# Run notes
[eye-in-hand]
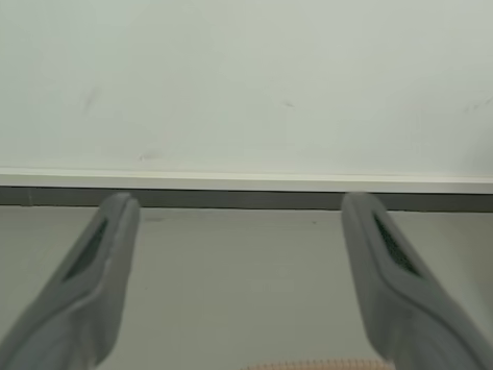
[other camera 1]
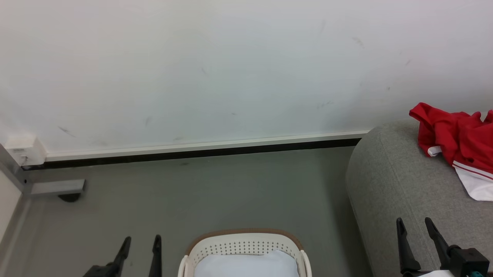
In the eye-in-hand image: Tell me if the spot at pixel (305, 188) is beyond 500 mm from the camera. Yep.
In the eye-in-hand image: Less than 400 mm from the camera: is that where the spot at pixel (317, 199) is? Nope.
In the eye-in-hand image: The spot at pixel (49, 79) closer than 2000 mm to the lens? Yep.
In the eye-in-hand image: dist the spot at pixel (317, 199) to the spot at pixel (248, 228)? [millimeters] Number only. 128
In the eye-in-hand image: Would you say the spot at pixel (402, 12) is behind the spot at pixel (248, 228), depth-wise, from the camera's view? Nope.
